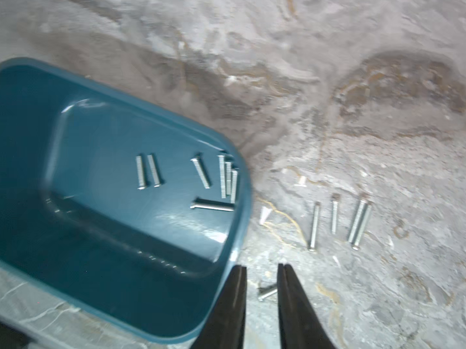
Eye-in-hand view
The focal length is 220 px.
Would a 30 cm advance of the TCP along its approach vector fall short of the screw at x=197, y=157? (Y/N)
N
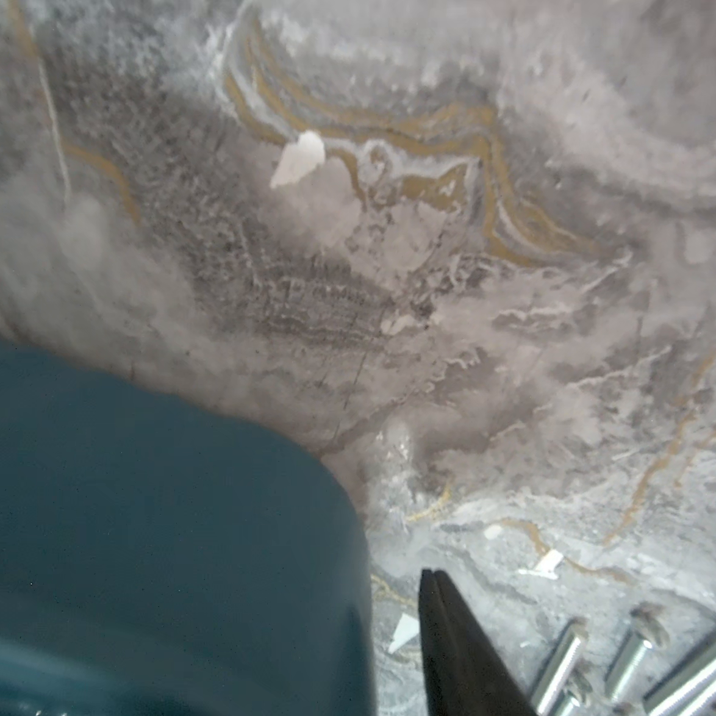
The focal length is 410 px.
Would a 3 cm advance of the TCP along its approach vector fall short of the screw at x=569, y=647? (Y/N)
N
